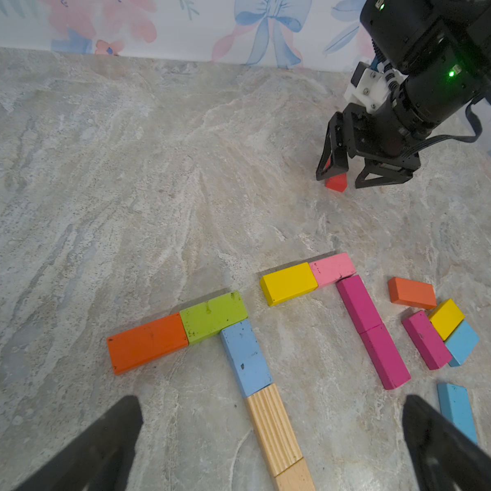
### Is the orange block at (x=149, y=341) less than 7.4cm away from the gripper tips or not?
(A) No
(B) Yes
(A) No

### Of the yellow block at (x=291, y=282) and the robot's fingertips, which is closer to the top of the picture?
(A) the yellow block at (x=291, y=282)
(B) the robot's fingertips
(A) the yellow block at (x=291, y=282)

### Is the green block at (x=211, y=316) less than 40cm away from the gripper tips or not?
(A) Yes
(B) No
(A) Yes

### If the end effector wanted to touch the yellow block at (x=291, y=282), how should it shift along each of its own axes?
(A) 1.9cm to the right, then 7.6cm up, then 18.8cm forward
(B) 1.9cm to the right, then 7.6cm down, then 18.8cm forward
(B) 1.9cm to the right, then 7.6cm down, then 18.8cm forward

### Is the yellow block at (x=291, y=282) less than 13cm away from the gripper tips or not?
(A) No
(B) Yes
(A) No

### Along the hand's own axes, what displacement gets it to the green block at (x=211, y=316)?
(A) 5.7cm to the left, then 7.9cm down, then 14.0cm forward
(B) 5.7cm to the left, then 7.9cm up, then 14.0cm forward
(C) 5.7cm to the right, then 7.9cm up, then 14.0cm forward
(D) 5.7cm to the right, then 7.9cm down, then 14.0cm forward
(A) 5.7cm to the left, then 7.9cm down, then 14.0cm forward

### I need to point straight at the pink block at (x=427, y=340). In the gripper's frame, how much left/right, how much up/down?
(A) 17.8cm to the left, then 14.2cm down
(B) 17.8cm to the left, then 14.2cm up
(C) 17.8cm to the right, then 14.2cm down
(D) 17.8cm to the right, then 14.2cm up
(C) 17.8cm to the right, then 14.2cm down

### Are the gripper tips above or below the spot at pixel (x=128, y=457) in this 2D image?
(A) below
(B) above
(B) above

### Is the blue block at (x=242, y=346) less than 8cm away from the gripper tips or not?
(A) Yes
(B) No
(B) No

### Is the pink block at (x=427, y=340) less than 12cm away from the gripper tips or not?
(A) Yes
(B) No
(B) No

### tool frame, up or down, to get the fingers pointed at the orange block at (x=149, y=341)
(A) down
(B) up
(A) down

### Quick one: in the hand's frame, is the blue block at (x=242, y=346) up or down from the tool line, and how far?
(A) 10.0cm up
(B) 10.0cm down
(B) 10.0cm down

